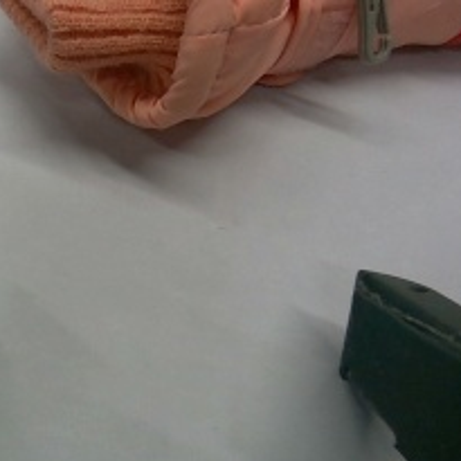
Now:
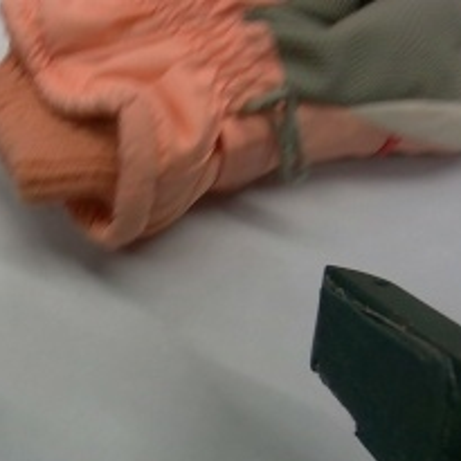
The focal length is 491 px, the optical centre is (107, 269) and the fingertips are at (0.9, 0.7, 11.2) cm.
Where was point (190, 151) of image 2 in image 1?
[267, 2]
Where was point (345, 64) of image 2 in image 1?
out of view
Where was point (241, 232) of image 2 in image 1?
[302, 128]
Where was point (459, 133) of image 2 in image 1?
out of view
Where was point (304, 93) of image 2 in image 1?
out of view
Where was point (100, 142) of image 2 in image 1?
out of view
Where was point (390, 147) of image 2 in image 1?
out of view
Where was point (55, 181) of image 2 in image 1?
[98, 33]
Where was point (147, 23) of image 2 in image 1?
out of view
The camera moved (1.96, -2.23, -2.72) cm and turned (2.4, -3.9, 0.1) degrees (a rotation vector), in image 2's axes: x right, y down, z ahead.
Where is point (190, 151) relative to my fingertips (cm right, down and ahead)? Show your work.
Match in image 1: (267, 2)
Lens distortion: small
Without the rotation = (267, 2) rotated by (-2.4, 3.9, -0.1) degrees = (300, 22)
Disparity in y = 22 - 151 = -129 px
Pixels from centre = 22 - 269 = -247 px
Depth = (focal length · move down - pixels from centre · move ahead) / disparity = (491 · (-2.23) - (-247) · (-2.72)) / (-129) = (-1094.93 - 671.84) / (-129) = -1766.77 / (-129) = 13.7 cm
Right of the camera = (x - centre x) · depth / focal length = (190 - 107) · 13.7 / 491 = 2.3 cm
Down from the camera = (y - centre y) · depth / focal length = (151 - 269) · 13.7 / 491 = -3.3 cm
Offset = (right, down, depth) - fingertips = (2.3, -3.3, 13.7) - (0.9, 0.7, 11.2) = (1.4, -4.0, 2.5) cm
Would closing now pinch that exact spot? no
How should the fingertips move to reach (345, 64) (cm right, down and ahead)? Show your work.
Match in image 1: out of view, so can't triangulate
Depth by eye ≈ 13.9 cm
Right of the camera = (x - centre x) · depth / focal length = (345 - 107) · 13.9 / 491 = 6.7 cm
Down from the camera = (y - centre y) · depth / focal length = (64 - 269) · 13.9 / 491 = -5.8 cm
Offset = (right, down, depth) - fingertips = (6.7, -5.8, 13.9) - (0.9, 0.7, 11.2) = (5.8, -6.5, 2.7) cm
Would closing now pinch that exact spot? no
